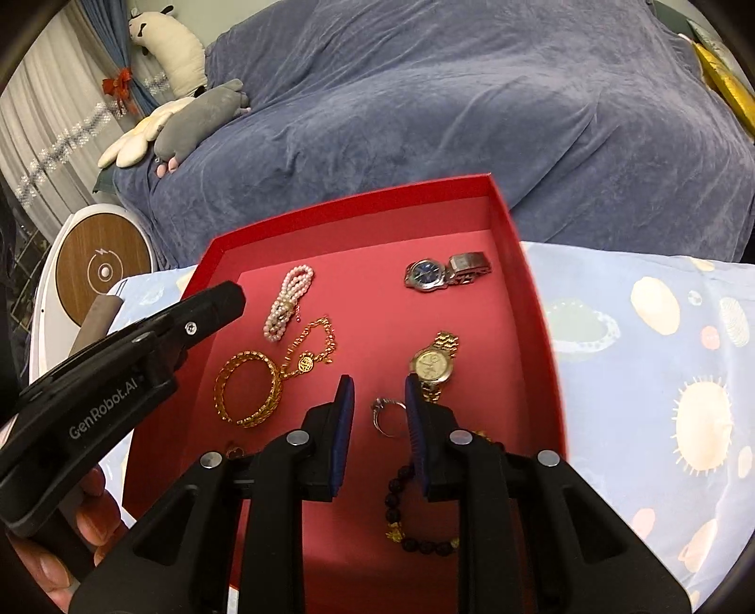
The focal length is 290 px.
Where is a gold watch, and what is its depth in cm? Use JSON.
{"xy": [431, 363], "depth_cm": 14.7}
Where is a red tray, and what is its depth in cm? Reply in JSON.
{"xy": [360, 242], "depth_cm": 22.7}
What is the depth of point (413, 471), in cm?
12.7
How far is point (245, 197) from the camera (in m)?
0.706
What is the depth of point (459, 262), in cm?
16.5
